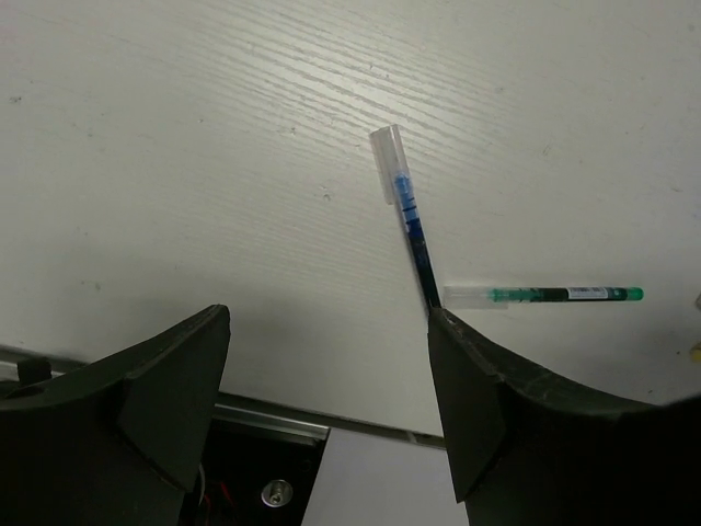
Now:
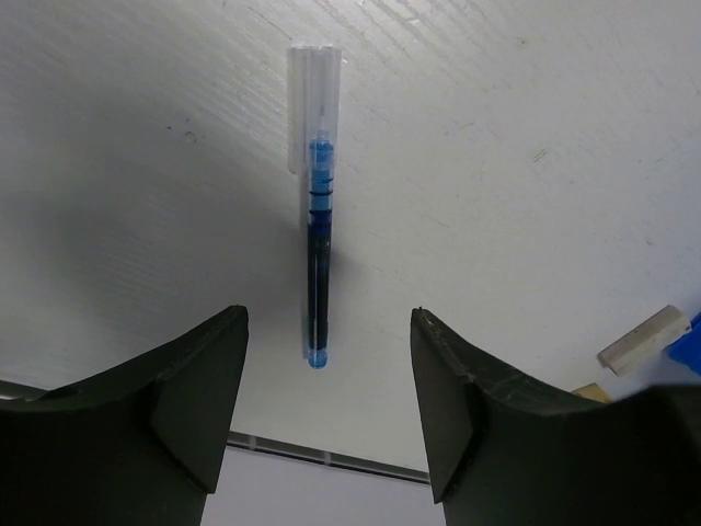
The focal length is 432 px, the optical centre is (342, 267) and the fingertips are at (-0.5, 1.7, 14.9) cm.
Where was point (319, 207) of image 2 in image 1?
[410, 218]
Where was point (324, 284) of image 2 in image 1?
[428, 272]
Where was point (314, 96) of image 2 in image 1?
[389, 153]
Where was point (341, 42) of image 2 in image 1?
[396, 122]
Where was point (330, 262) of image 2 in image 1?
[429, 255]
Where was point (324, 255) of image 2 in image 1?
[423, 251]
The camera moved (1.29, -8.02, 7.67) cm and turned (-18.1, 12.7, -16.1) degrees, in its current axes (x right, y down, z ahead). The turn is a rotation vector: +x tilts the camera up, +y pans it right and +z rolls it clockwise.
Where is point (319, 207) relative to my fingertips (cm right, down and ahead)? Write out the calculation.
In image 1: (410, 218)
Lens distortion: small
Without the rotation = (410, 218) rotated by (18.1, -12.7, 16.1) degrees = (348, 82)
Disparity in y = 82 - 207 = -125 px
Pixels from centre = 82 - 267 = -185 px
Depth = (focal length * move down - pixels from centre * move ahead) / disparity = (432 * (-8.02) - (-185) * 7.67) / (-125) = (-3464.64 - (-1418.95)) / (-125) = -2045.69 / (-125) = 16.4 cm
Right of the camera = (x - centre x) * depth / focal length = (319 - 342) * 16.4 / 432 = -0.9 cm
Down from the camera = (y - centre y) * depth / focal length = (207 - 267) * 16.4 / 432 = -2.3 cm
From the fingertips = (right, down, depth) - fingertips = (-0.9, -2.3, 16.4) - (-0.5, 1.7, 14.9) = (-0.4, -4.0, 1.5) cm
Between the fingers? no
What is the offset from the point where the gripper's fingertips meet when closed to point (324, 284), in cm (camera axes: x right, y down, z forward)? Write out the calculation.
In image 1: (428, 272)
Lens distortion: small
Without the rotation = (428, 272) rotated by (18.1, -12.7, 16.1) degrees = (348, 145)
Disparity in y = 145 - 284 = -139 px
Pixels from centre = 145 - 267 = -122 px
Depth = (focal length * move down - pixels from centre * move ahead) / disparity = (432 * (-8.02) - (-122) * 7.67) / (-139) = (-3464.64 - (-935.74)) / (-139) = -2528.9 / (-139) = 18.2 cm
Right of the camera = (x - centre x) * depth / focal length = (324 - 342) * 18.2 / 432 = -0.8 cm
Down from the camera = (y - centre y) * depth / focal length = (284 - 267) * 18.2 / 432 = 0.7 cm
From the fingertips = (right, down, depth) - fingertips = (-0.8, 0.7, 18.2) - (-0.5, 1.7, 14.9) = (-0.3, -1.0, 3.3) cm
Between the fingers? no
